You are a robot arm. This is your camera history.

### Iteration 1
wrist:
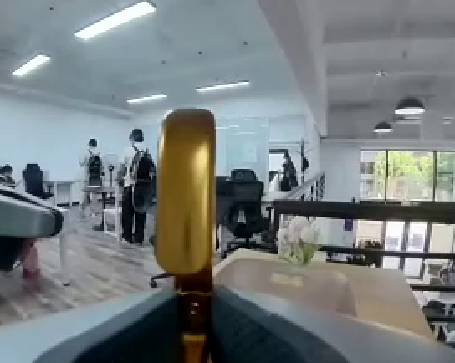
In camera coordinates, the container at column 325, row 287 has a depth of fifty-one centimetres.
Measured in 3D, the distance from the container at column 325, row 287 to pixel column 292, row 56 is two hundred three centimetres.
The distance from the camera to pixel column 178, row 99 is six hundred one centimetres.

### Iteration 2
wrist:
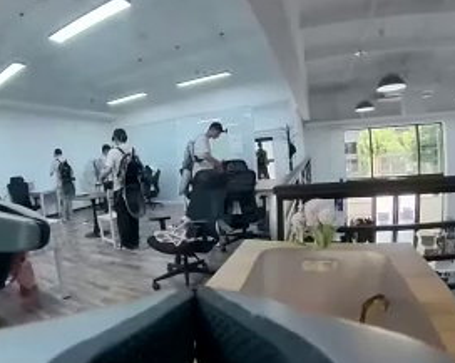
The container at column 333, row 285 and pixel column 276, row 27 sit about one hundred eighty-six centimetres from each other.
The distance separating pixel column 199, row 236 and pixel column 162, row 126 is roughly four hundred nineteen centimetres.
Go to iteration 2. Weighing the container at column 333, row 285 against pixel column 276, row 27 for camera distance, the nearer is the container at column 333, row 285.
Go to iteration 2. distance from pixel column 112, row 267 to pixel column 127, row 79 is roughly four hundred eighty-one centimetres
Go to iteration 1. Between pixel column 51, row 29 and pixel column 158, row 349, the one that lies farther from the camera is pixel column 51, row 29.
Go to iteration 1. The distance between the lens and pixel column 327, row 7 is three hundred thirty-four centimetres.
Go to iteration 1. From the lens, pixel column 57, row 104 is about five hundred fifteen centimetres away.
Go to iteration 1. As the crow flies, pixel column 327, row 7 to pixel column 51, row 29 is four hundred sixty-eight centimetres.
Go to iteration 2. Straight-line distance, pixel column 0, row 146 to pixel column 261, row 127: five hundred ninety centimetres.
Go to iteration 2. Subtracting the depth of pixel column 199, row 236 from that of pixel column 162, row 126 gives three hundred fifty-three centimetres.
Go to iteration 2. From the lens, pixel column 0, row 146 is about four hundred twelve centimetres away.
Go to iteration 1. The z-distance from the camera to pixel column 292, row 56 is two hundred three centimetres.
